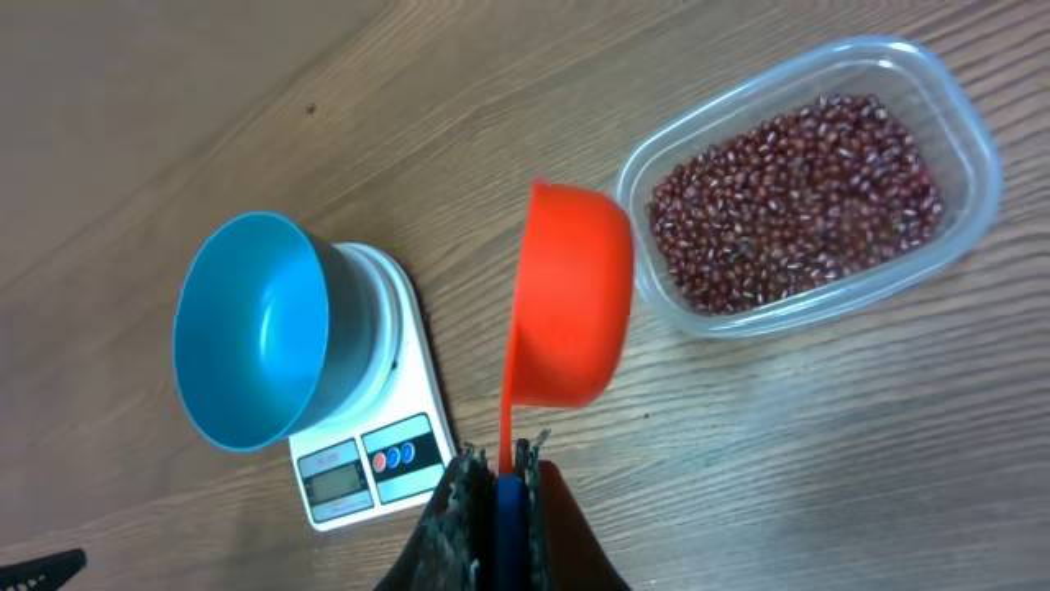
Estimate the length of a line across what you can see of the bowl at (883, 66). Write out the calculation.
Real size: about 12.1 cm
Opposite edges: (753, 80), (857, 306)
Size in pixels = sqrt((857 - 753)^2 + (306 - 80)^2) = 249 px
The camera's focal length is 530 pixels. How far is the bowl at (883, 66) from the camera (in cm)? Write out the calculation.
Depth = focal length * real size / size in pixels = 530 * 12.1 / 249 = 25.8 cm
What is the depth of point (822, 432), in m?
0.294
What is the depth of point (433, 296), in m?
0.427
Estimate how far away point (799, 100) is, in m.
0.275
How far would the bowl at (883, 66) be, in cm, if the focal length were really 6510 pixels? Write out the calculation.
Depth = focal length * real size / size in pixels = 6510 * 12.1 / 249 = 316.3 cm
